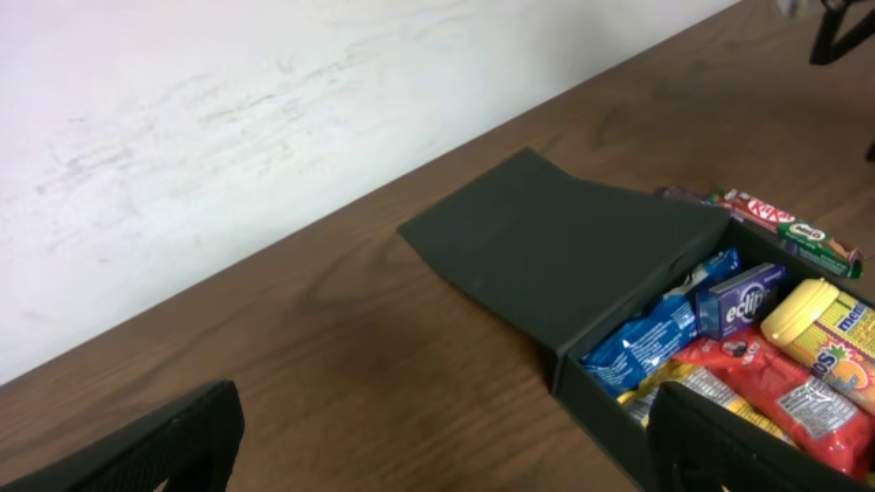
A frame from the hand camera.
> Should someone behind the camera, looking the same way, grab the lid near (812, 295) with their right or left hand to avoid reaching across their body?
right
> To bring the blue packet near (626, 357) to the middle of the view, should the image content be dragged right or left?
left
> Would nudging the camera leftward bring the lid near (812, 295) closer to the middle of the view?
no
